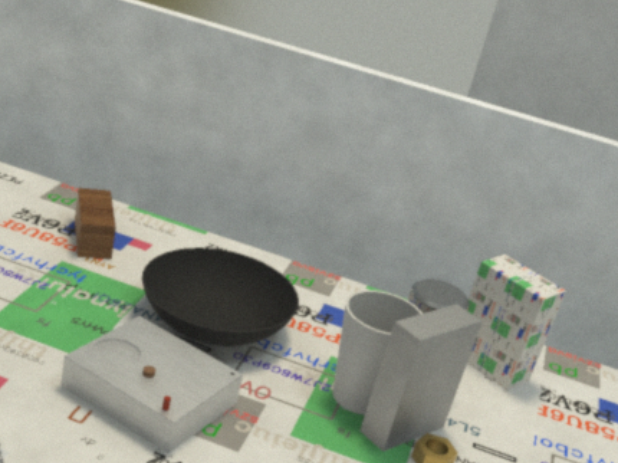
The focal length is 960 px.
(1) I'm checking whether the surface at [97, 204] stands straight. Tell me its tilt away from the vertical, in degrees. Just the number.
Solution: 90
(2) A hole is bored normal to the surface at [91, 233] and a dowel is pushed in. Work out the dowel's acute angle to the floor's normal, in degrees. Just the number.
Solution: 90
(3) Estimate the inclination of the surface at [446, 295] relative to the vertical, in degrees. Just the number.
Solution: 90
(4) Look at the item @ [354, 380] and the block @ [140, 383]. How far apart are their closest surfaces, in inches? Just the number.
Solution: 4.4
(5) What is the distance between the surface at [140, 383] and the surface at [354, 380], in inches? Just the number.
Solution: 9.1
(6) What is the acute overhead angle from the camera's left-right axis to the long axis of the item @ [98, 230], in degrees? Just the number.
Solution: 76
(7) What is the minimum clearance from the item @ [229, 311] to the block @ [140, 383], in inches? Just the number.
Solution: 0.7
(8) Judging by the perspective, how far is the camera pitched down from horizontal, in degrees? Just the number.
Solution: 26
